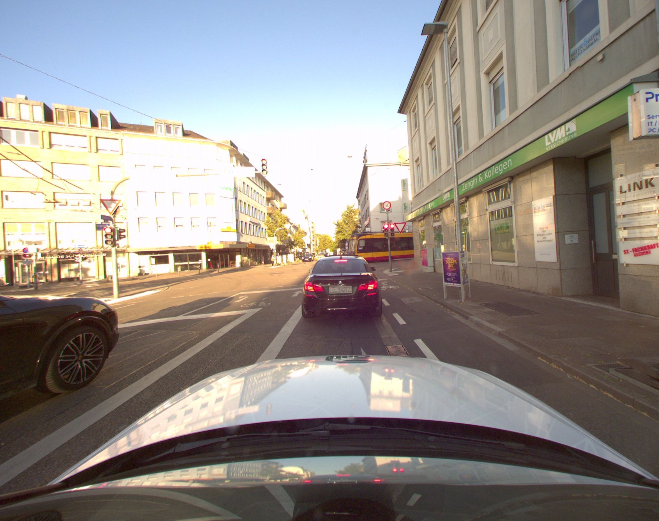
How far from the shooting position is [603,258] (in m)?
5.72

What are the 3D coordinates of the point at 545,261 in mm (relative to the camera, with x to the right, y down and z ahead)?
(5417, 14, 6543)

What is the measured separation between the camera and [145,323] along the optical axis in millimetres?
6675

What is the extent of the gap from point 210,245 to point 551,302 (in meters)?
34.2

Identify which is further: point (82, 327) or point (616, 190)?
point (616, 190)

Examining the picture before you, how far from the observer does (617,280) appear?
4.76m

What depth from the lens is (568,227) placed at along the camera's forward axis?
608 centimetres

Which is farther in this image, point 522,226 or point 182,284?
point 182,284

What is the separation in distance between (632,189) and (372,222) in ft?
139

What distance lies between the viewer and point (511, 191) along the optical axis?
25.0 ft

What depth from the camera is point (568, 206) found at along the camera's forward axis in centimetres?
606

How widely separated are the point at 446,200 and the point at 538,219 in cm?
498

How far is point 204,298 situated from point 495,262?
1054 cm

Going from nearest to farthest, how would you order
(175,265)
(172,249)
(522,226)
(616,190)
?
(616,190) < (522,226) < (172,249) < (175,265)

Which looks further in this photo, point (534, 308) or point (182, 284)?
point (182, 284)

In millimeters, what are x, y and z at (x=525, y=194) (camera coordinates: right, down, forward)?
(5336, -1763, 7054)

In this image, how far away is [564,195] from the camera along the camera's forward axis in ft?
19.9

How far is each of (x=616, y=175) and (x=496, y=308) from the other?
10.4 ft

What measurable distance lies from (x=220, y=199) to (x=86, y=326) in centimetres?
3527

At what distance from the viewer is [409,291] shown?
378 inches

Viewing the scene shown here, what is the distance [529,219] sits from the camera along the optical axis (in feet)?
22.9

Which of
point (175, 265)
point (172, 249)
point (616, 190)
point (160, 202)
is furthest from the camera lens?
point (160, 202)

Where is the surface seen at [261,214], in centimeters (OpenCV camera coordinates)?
(-1246, -834, 5061)
